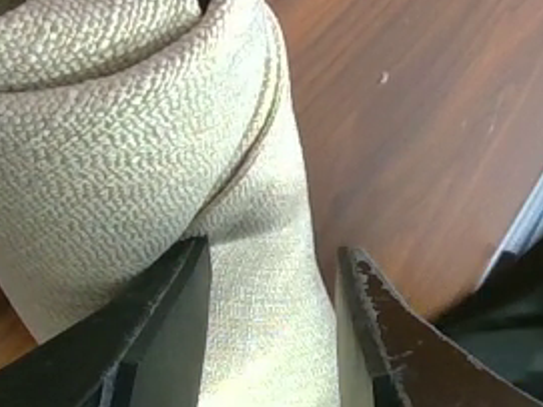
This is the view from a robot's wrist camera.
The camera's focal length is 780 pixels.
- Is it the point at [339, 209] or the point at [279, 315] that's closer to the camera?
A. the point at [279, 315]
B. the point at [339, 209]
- A
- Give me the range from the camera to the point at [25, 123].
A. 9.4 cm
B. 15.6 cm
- A
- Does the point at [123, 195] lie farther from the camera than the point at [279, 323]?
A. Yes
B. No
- B
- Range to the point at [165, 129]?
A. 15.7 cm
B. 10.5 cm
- B
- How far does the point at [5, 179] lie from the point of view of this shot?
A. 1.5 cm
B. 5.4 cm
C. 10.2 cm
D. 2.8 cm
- C
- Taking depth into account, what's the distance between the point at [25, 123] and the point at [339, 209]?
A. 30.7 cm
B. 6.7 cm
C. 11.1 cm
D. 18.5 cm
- D
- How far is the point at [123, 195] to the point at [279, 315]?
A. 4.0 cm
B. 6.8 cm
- B
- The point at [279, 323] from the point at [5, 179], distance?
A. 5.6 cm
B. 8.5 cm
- B
